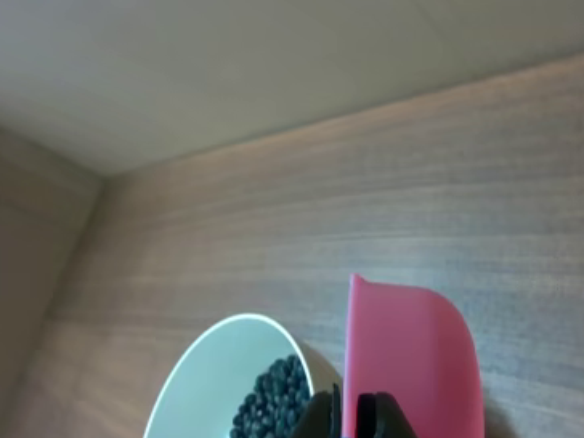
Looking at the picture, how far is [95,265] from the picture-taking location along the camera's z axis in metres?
0.886

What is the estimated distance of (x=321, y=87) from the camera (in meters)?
0.509

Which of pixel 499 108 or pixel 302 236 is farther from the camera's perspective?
pixel 302 236

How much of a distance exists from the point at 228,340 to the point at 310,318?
101 mm

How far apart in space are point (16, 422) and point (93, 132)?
0.467 m

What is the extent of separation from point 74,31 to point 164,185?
285 millimetres

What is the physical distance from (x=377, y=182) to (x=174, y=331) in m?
0.305

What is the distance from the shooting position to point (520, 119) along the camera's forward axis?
14.34 inches

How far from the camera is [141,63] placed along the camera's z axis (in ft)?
1.903

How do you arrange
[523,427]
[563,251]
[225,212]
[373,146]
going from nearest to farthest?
[523,427] → [563,251] → [373,146] → [225,212]

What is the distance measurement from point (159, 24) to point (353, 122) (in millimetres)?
203

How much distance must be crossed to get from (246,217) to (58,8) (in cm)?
27.3

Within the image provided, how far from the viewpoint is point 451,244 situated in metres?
0.366

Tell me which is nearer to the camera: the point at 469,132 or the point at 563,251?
the point at 563,251

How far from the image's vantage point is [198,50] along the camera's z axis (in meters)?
0.523

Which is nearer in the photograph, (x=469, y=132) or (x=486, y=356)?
(x=486, y=356)

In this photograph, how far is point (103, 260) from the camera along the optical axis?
871mm

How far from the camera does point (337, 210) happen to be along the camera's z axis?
47.9 centimetres

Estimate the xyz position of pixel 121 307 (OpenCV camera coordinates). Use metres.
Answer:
(-0.231, 0.122, 0.746)

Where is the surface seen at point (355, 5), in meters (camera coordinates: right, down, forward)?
(0.049, -0.161, 0.390)

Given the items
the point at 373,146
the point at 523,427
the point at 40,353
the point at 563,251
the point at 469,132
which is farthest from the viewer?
the point at 40,353

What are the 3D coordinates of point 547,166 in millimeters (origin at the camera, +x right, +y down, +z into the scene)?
(172, -36, 331)

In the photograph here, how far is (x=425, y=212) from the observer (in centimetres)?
39.7
